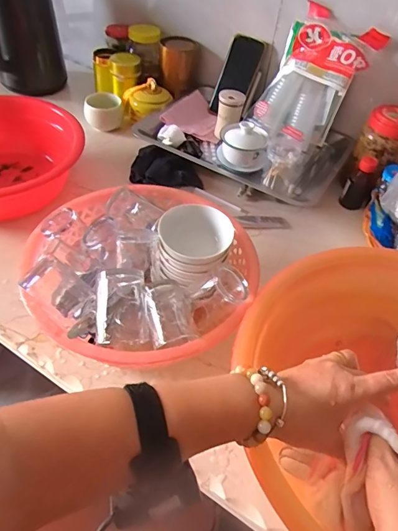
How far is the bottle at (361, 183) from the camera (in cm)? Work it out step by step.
Edges: (370, 156), (349, 209)
Real size ≈ 10.9 cm
Apparent size = sqrt((370 - 349)^2 + (209 - 156)^2) = 57 px
Focal length ≈ 400 px
Depth = focal length * real size / apparent size = 400 * 10.9 / 57 = 76.5 cm
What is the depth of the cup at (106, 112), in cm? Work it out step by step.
Edges: (83, 112), (123, 112)
Real size ≈ 8.8 cm
Apparent size = 123 - 83 = 40 px
Depth = focal length * real size / apparent size = 400 * 8.8 / 40 = 88.0 cm
